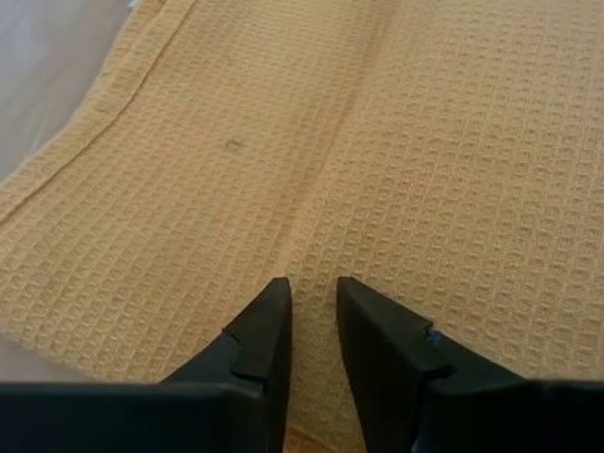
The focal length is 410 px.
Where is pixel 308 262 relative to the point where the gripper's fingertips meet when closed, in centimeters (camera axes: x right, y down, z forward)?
(0.0, -1.0, 0.4)

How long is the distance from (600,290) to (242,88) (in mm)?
124

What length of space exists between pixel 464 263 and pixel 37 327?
11.7 centimetres

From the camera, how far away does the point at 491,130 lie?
4.96 inches

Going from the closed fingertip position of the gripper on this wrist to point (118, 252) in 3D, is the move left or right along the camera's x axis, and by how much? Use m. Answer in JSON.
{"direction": "left", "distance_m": 0.058}

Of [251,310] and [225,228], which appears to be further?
[225,228]

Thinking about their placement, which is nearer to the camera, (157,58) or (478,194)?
(478,194)

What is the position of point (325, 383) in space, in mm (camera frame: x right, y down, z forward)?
(6, 39, 102)

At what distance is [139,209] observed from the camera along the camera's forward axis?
0.418 feet

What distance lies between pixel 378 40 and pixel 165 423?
0.153 meters

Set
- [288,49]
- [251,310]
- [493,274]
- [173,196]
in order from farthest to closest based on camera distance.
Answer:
[288,49]
[173,196]
[493,274]
[251,310]

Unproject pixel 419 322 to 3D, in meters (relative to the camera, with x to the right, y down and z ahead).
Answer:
(0.022, 0.018, 0.078)

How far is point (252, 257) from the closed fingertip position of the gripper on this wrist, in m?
0.023

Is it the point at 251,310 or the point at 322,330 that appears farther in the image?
the point at 322,330

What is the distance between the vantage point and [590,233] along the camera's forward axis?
110 millimetres

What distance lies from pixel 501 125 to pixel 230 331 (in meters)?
0.102

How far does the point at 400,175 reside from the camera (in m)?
0.121

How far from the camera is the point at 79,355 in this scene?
105mm

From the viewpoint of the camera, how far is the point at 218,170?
13.4cm

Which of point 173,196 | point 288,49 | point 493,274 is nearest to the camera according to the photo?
point 493,274

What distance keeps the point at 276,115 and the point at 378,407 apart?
0.102 metres

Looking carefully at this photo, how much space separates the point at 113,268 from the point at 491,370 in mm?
101

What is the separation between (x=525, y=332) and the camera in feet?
0.328

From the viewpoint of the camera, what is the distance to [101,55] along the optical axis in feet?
0.596

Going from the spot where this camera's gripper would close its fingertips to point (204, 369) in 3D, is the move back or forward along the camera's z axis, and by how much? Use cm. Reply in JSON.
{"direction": "back", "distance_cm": 5.0}

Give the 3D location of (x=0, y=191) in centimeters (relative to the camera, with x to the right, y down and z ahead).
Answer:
(-9.9, -1.1, 12.6)

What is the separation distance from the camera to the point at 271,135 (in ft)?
0.457
